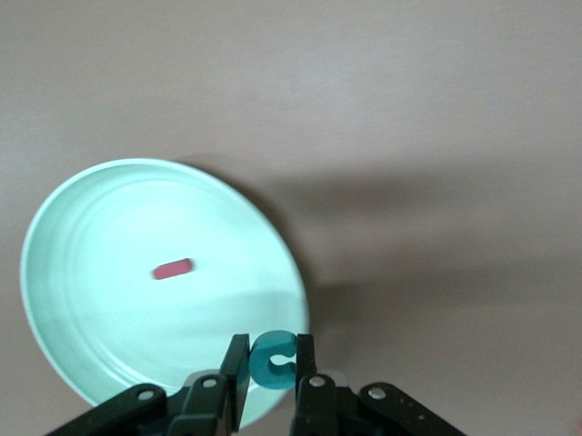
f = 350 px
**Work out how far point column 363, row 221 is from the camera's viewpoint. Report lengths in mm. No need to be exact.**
220

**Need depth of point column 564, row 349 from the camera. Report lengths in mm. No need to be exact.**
220

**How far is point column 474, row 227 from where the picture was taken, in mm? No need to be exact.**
211

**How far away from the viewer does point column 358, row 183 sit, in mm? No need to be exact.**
215

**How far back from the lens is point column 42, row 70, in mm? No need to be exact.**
229

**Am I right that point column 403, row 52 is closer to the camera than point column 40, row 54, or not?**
Yes

